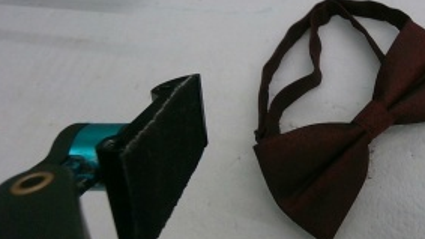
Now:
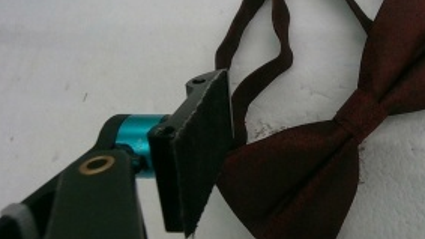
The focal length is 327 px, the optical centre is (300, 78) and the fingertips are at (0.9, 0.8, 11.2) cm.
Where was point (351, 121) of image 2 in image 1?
[365, 120]
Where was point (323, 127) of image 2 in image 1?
[343, 125]
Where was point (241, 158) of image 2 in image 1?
[274, 143]
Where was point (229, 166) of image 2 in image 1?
[265, 147]
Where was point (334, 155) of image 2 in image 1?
[352, 146]
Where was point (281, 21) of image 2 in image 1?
[315, 48]
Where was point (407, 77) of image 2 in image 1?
[411, 94]
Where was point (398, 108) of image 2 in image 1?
[403, 117]
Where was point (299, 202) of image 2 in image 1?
[320, 181]
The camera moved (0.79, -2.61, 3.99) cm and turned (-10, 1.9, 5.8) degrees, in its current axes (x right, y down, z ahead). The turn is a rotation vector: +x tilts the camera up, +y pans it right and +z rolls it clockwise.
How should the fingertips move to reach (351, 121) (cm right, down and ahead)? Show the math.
In image 1: (365, 120)
Lens distortion: small
Corrected for the turn = (365, 120) rotated by (10, -1.9, -5.8) degrees = (354, 57)
Disparity in y = 57 - 121 = -64 px
Pixels from centre = 57 - 78 = -21 px
Depth = (focal length * move down - pixels from centre * move ahead) / disparity = (327 * (-2.61) - (-21) * 3.99) / (-64) = (-853.47 - (-83.79)) / (-64) = -769.68 / (-64) = 12.0 cm
Right of the camera = (x - centre x) * depth / focal length = (351 - 300) * 12.0 / 327 = 1.9 cm
Down from the camera = (y - centre y) * depth / focal length = (121 - 78) * 12.0 / 327 = 1.6 cm
From the fingertips = (right, down, depth) - fingertips = (1.9, 1.6, 12.0) - (0.9, 0.8, 11.2) = (1.0, 0.8, 0.8) cm
Is that point where the fingertips would close? maybe
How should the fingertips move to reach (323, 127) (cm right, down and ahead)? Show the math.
In image 1: (343, 125)
Lens distortion: small
Corrected for the turn = (343, 125) rotated by (10, -1.9, -5.8) degrees = (333, 64)
Disparity in y = 64 - 127 = -63 px
Pixels from centre = 64 - 78 = -14 px
Depth = (focal length * move down - pixels from centre * move ahead) / disparity = (327 * (-2.61) - (-14) * 3.99) / (-63) = (-853.47 - (-55.86)) / (-63) = -797.61 / (-63) = 12.7 cm
Right of the camera = (x - centre x) * depth / focal length = (323 - 300) * 12.7 / 327 = 0.9 cm
Down from the camera = (y - centre y) * depth / focal length = (127 - 78) * 12.7 / 327 = 1.9 cm
From the fingertips = (right, down, depth) - fingertips = (0.9, 1.9, 12.7) - (0.9, 0.8, 11.2) = (0.0, 1.1, 1.5) cm
Is that point where the fingertips would close? maybe
